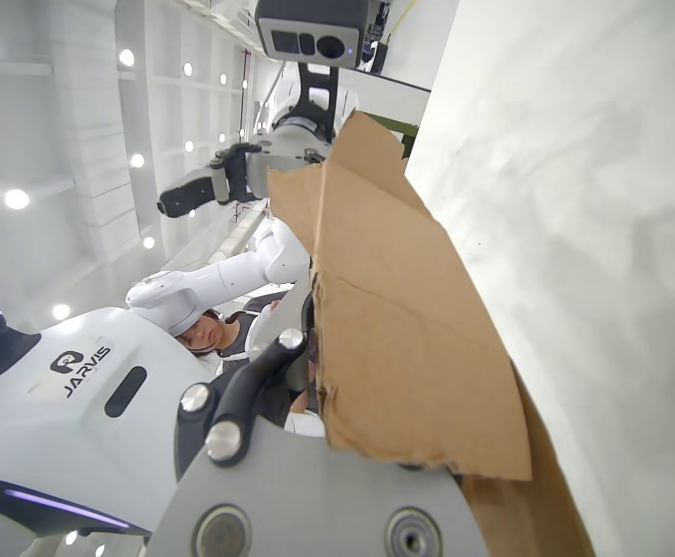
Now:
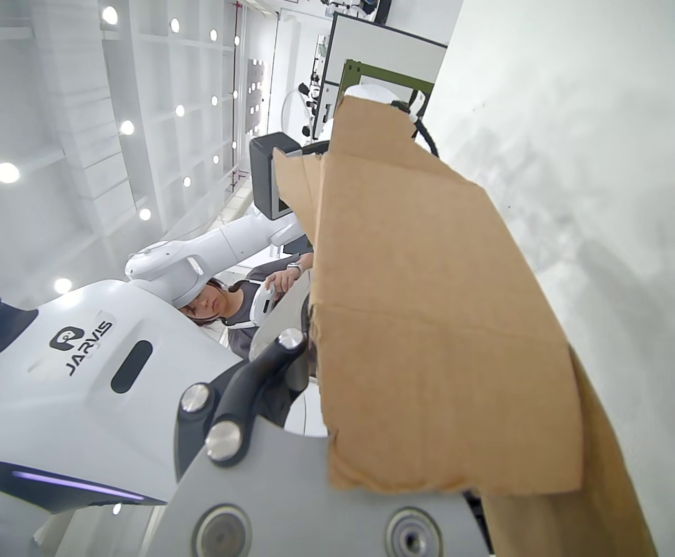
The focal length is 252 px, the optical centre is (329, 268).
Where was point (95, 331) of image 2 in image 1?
[93, 356]
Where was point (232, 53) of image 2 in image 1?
[240, 95]
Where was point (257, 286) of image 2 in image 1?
[253, 316]
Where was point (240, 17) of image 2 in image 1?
[249, 63]
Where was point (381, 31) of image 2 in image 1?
[376, 80]
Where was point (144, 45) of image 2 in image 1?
[158, 86]
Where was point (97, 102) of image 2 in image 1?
[109, 136]
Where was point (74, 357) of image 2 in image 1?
[72, 380]
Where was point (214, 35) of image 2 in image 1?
[224, 78]
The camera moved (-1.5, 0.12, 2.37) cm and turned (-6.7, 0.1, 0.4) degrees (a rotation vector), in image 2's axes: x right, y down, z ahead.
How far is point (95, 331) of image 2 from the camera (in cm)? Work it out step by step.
Same point in image 1: (93, 356)
Lens distortion: too large to triangulate
Estimated depth ≈ 29.1 cm
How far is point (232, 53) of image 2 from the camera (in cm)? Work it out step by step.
Same point in image 1: (240, 95)
Lens distortion: too large to triangulate
Estimated depth ≈ 595.1 cm
